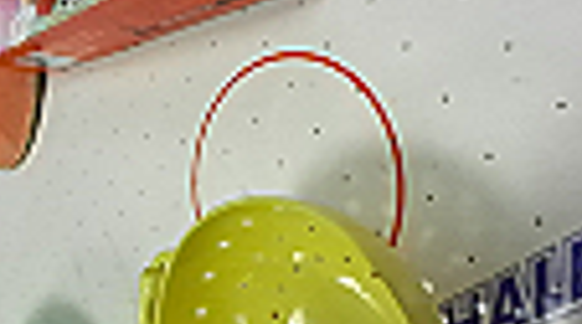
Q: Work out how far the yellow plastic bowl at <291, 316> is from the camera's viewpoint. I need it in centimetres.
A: 19.5 centimeters
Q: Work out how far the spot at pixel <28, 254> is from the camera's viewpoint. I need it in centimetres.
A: 41.7 centimeters
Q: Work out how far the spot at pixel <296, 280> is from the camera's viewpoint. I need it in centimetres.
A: 19.1 centimeters
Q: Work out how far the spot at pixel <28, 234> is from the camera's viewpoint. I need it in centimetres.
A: 41.5 centimeters
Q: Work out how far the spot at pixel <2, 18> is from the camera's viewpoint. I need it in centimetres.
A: 30.1 centimeters
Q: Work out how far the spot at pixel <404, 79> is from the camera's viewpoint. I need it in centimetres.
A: 17.4 centimeters
